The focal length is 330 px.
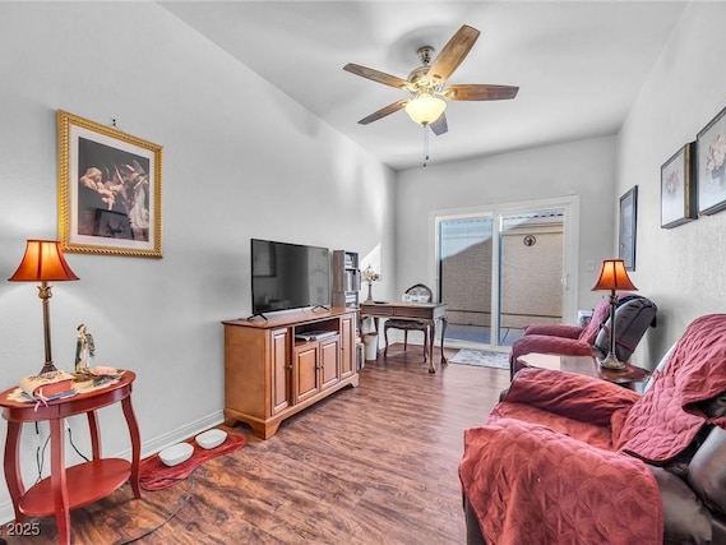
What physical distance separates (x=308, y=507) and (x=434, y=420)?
3.99ft

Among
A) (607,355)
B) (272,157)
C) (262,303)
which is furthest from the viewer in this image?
(272,157)

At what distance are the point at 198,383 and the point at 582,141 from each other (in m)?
4.88

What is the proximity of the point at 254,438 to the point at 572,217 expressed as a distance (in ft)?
14.0

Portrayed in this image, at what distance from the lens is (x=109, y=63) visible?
6.32ft

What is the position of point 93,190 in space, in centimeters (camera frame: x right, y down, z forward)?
(-147, -45, 186)

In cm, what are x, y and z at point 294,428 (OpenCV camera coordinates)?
(-50, 115, 245)

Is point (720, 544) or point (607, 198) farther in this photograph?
point (607, 198)

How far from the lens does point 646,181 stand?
267 cm

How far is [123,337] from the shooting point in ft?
6.49

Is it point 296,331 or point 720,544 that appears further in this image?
point 296,331

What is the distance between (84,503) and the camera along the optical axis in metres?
1.47

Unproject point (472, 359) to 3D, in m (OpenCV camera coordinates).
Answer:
(1.45, 1.13, 4.23)

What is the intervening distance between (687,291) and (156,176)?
3338 millimetres

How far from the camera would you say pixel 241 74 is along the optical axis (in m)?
2.69

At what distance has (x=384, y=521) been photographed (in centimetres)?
152

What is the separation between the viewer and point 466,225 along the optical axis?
4.94m

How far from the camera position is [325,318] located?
112 inches

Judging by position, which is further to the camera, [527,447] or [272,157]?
[272,157]

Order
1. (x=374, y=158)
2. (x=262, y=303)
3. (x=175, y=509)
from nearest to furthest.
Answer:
(x=175, y=509) → (x=262, y=303) → (x=374, y=158)

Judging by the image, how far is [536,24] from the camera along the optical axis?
2.12 metres

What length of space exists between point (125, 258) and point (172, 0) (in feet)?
5.36

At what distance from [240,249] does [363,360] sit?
2055mm
